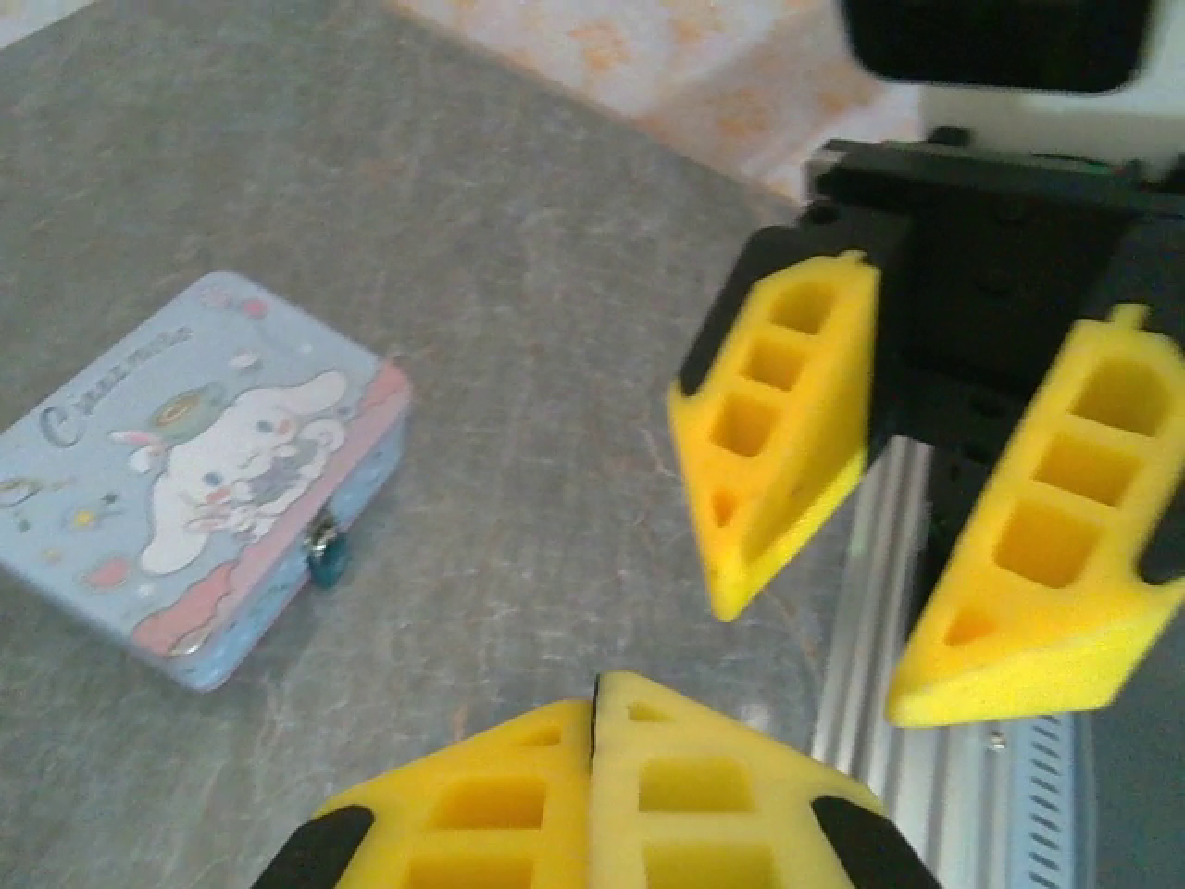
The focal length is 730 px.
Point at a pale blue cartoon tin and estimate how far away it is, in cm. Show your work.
Location: (199, 471)
Edges: (92, 625), (293, 307)
Size in the image = √((293 − 92)² + (625 − 307)²) = 376 px
Actual size ≈ 17.9 cm
Depth = focal length × actual size / size in the image = 730 × 17.9 / 376 = 34.8 cm
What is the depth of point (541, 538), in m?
0.439
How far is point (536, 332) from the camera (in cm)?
52.1
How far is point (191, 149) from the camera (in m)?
0.525
